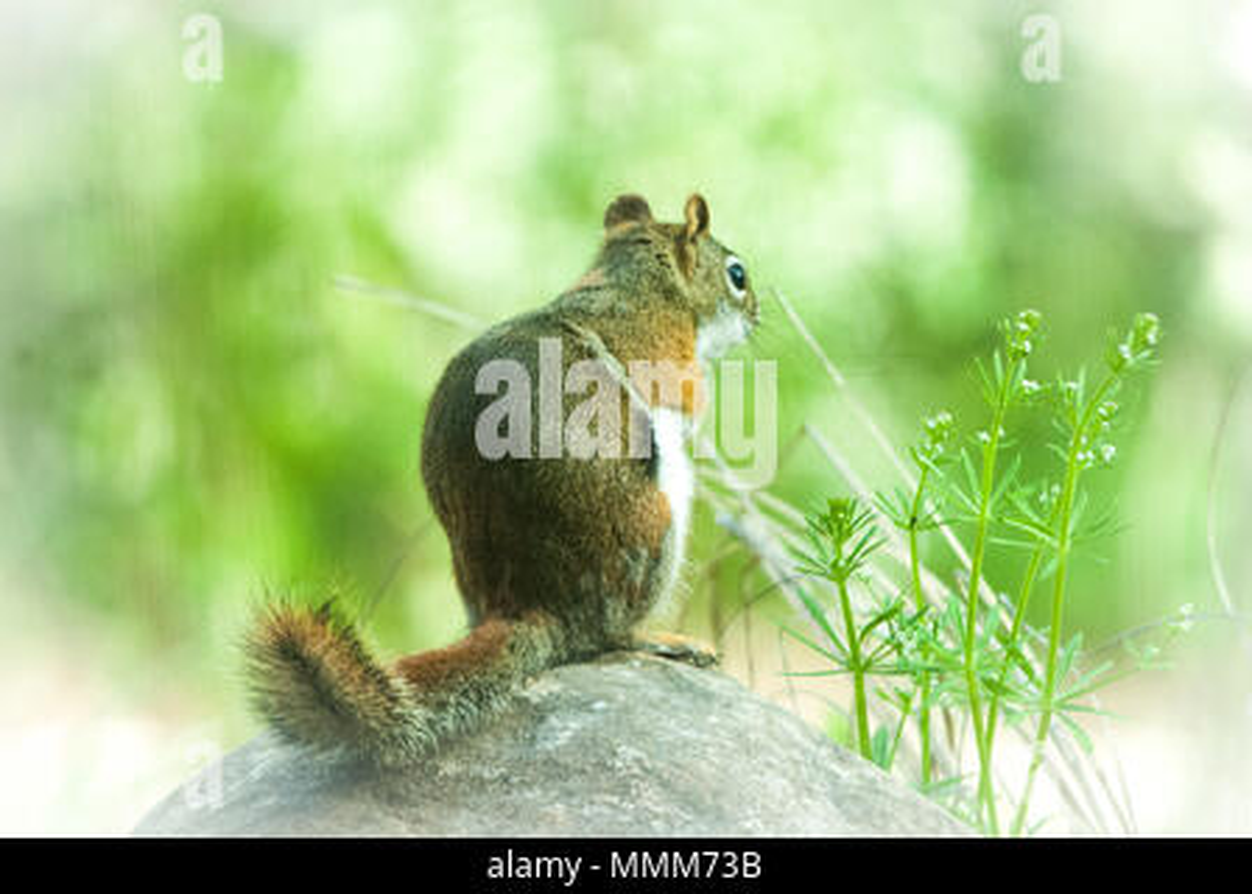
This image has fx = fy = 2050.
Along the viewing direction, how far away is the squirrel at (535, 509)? ~717 millimetres
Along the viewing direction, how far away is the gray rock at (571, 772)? ~660 millimetres
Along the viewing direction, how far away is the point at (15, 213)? ~914 millimetres
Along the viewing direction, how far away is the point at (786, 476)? ~919 millimetres
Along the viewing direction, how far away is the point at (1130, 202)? ~962 millimetres
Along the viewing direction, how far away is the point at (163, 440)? ~964 millimetres
